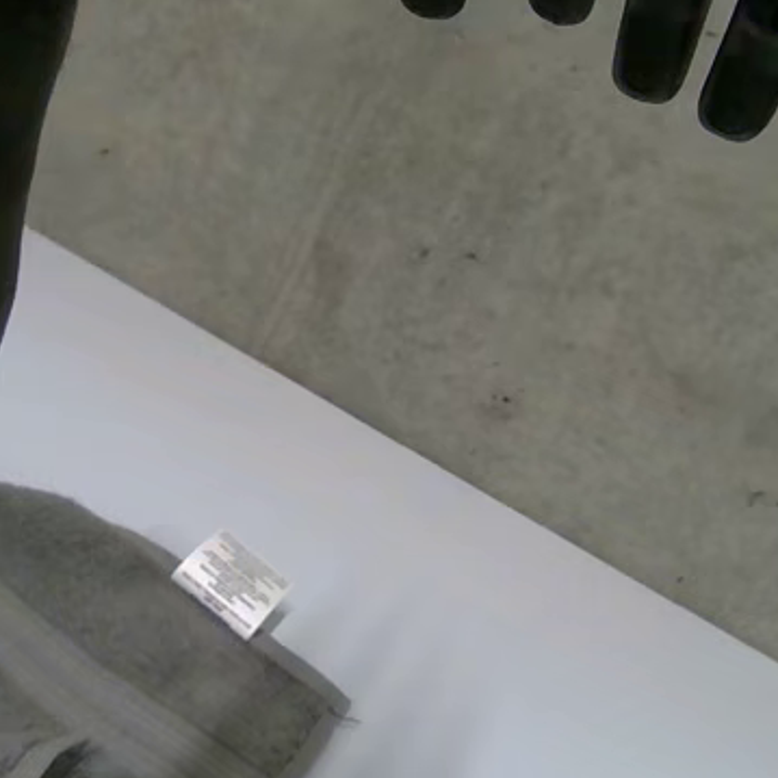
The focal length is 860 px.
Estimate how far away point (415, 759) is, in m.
0.423
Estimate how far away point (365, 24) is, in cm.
68.6
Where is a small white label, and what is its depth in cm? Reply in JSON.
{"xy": [222, 573], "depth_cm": 39.2}
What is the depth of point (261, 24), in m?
0.713
